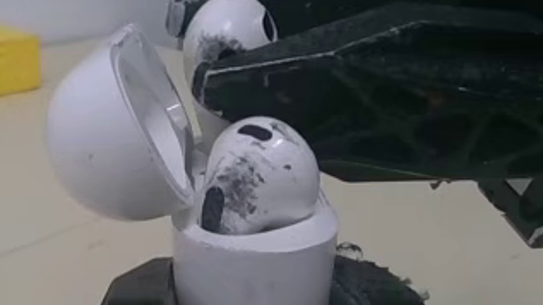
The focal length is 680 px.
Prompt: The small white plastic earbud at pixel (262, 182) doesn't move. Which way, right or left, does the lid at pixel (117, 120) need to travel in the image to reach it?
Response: right

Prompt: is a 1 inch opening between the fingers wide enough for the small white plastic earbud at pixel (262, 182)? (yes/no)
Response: yes

